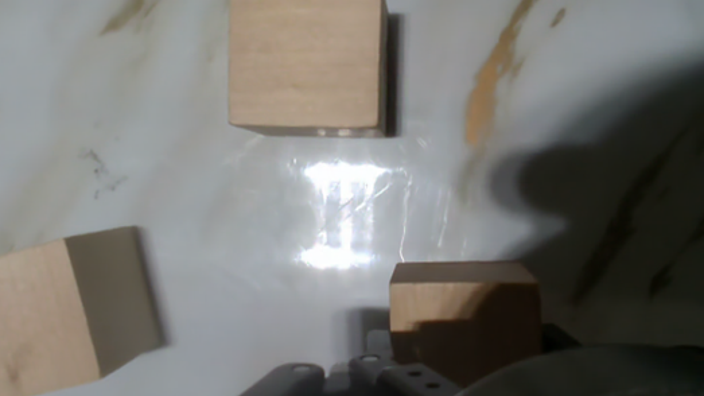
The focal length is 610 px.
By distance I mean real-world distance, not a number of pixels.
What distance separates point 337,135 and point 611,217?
4.38 inches

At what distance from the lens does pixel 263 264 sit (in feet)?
0.825

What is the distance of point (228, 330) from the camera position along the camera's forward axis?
0.254 metres

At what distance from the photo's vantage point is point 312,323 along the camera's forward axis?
0.250 metres

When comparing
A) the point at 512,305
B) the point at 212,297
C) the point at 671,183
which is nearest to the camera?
the point at 512,305

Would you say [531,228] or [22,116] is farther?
[22,116]

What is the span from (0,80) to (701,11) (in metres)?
0.284

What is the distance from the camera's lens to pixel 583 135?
23.7 centimetres

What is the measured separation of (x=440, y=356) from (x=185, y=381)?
122 millimetres

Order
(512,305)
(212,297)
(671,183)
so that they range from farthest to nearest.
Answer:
(212,297) → (671,183) → (512,305)

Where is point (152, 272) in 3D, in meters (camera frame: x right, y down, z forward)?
(-0.084, 0.031, 0.256)

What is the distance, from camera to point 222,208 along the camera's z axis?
25.3cm

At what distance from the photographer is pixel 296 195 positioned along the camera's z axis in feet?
0.818

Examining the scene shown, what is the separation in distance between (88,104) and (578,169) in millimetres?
202

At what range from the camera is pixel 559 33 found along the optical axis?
23.7 cm

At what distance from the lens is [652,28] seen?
233mm

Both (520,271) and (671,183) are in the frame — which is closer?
(520,271)

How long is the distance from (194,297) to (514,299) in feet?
0.442

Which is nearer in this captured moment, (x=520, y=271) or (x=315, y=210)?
(x=520, y=271)

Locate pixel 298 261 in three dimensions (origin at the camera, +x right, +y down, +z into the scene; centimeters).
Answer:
(-2.2, 2.6, 25.0)

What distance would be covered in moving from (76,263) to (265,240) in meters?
0.072

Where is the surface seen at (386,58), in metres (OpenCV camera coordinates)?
(0.014, -0.056, 0.243)

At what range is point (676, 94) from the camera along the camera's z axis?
23.2cm
